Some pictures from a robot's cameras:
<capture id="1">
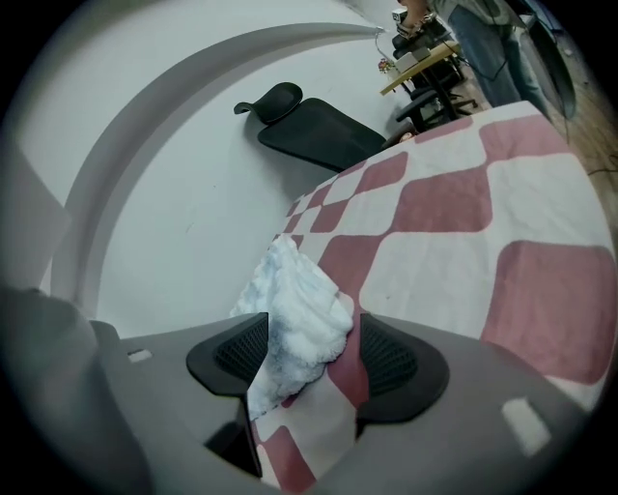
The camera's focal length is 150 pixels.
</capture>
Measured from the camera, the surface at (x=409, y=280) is 8.9 cm away.
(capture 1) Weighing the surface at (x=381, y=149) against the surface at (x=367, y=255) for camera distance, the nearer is the surface at (x=367, y=255).
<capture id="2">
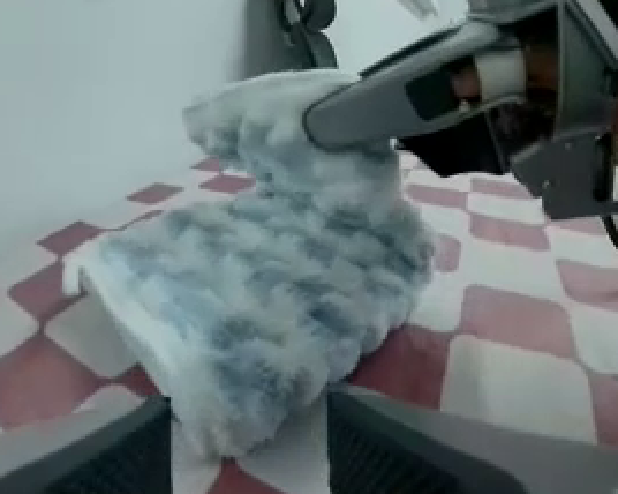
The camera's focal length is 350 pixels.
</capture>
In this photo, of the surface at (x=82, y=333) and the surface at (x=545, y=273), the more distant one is the surface at (x=545, y=273).
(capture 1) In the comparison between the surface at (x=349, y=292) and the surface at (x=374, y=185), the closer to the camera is the surface at (x=349, y=292).
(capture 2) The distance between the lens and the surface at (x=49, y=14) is 31.0 cm.
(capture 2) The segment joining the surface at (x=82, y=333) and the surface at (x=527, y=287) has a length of 34.6 cm.
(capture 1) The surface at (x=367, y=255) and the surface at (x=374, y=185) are 10.6 cm apart.
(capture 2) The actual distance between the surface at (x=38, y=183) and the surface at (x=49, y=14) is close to 22.3 cm.
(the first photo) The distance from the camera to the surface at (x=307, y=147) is 40.6 cm.
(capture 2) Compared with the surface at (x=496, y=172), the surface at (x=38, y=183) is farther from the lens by 15.5 cm.
